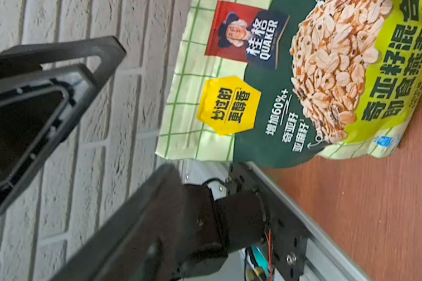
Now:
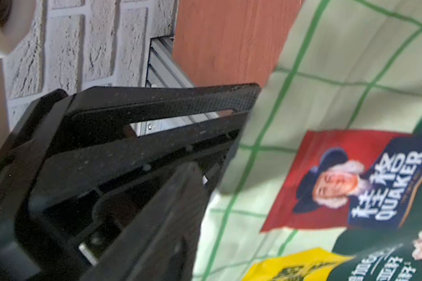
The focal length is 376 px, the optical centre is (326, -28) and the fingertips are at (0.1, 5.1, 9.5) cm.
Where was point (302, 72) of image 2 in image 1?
out of view
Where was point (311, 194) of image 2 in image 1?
[225, 36]
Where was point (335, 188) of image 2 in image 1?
[236, 34]
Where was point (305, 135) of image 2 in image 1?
[217, 3]
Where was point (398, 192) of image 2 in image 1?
[268, 42]
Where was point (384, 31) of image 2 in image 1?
out of view
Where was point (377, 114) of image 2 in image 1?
out of view
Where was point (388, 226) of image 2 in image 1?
[269, 66]
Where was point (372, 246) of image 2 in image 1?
[268, 86]
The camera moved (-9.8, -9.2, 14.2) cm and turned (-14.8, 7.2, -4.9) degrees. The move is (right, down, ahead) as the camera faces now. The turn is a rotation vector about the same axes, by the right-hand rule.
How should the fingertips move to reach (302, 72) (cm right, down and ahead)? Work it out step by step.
Match in image 1: out of view, so can't triangulate
Depth ≈ 8.5 cm
Right of the camera ≈ -0.5 cm
Down from the camera ≈ 2.1 cm
From the fingertips = (right, down, depth) - fingertips = (-0.5, 2.1, 8.5) - (0.1, 5.1, 9.5) = (-0.6, -3.0, -1.0) cm
Between the fingers? no
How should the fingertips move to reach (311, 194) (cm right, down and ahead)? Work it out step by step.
Match in image 1: (225, 36)
Lens distortion: small
Without the rotation = (225, 36) rotated by (14.8, -7.2, 4.9) degrees = (172, -72)
Disparity in y = -72 - 194 = -266 px
Pixels from centre = -72 - (-28) = -44 px
Depth = (focal length · move down - pixels from centre · move ahead) / disparity = (376 · (-9.2) - (-44) · 14.2) / (-266) = (-3459.2 - (-624.8)) / (-266) = -2834.4 / (-266) = 10.7 cm
Right of the camera ≈ -0.4 cm
Down from the camera ≈ 5.9 cm
From the fingertips = (right, down, depth) - fingertips = (-0.4, 5.9, 10.7) - (0.1, 5.1, 9.5) = (-0.5, 0.8, 1.2) cm
Between the fingers? maybe
